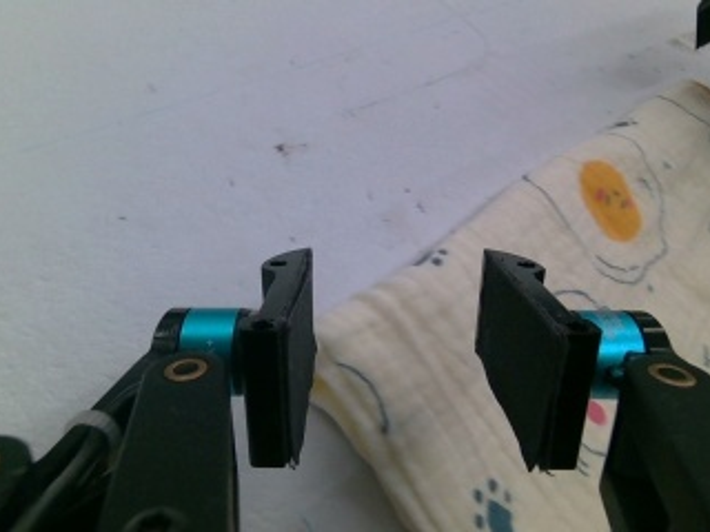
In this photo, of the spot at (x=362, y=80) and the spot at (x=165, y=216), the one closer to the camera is the spot at (x=165, y=216).
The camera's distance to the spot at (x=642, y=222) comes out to 21.7 centimeters.
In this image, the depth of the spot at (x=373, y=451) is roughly 12.6 centimeters.
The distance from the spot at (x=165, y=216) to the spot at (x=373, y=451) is 9.9 centimeters.
